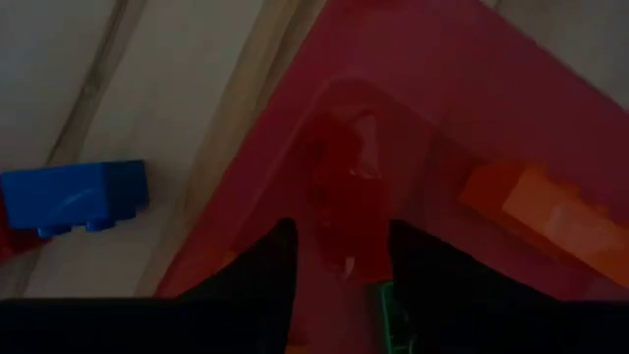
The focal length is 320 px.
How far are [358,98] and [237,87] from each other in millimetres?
53

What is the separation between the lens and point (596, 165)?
0.157 m

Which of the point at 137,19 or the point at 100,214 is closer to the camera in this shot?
the point at 100,214

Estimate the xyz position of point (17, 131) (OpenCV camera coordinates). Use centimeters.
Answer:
(-12.4, -2.0, 13.0)

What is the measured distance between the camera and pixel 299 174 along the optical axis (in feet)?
0.468

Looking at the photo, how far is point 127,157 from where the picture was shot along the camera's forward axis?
0.444 ft

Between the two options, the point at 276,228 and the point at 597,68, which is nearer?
the point at 276,228

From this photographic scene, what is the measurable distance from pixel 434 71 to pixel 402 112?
0.024 metres

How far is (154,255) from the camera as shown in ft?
0.460

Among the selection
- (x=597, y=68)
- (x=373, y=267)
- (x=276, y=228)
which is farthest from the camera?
(x=597, y=68)

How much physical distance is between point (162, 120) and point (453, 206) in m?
0.138

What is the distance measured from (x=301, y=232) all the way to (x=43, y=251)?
0.111 metres

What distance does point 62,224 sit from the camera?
0.107 meters

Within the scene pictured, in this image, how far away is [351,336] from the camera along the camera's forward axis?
0.151m

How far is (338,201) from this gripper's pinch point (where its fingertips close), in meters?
0.017

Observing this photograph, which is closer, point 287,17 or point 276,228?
point 276,228

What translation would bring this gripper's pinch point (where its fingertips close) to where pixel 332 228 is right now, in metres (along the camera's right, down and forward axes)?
(-0.004, 0.000, 0.014)

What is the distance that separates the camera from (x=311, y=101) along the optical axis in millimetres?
141

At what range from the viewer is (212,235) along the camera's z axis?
0.142 metres

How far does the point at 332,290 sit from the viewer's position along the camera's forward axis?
5.87 inches

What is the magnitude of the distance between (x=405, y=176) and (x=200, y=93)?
0.324ft

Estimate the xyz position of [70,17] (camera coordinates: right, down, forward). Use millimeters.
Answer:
(-101, -66, 129)

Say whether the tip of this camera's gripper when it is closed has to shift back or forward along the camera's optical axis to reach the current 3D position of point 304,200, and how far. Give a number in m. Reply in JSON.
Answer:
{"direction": "forward", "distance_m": 0.035}

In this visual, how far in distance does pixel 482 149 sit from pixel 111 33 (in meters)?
0.172

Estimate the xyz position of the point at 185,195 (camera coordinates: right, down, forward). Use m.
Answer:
(-0.058, 0.007, 0.139)

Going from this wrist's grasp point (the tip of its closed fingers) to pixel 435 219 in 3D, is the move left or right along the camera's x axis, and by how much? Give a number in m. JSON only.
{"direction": "right", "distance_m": 0.047}

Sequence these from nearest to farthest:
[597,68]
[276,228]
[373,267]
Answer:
[276,228] < [373,267] < [597,68]
